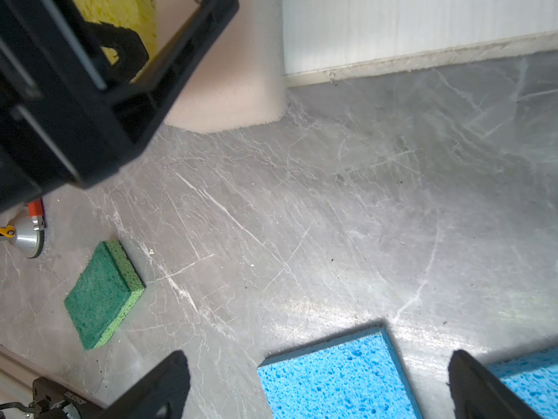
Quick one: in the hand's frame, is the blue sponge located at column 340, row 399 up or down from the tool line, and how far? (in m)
The gripper should go 0.127 metres down.
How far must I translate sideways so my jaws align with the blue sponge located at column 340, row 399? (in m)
0.017 metres right or so.
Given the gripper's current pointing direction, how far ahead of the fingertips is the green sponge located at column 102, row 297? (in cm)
I'd say 17.3 centimetres.
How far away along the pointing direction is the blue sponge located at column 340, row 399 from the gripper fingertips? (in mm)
Roughly 64 millimetres.
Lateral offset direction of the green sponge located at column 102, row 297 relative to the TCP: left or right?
Left.
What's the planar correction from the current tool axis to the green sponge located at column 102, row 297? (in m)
Shift 0.256 metres left and 0.133 metres down.
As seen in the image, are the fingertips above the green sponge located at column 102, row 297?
No.
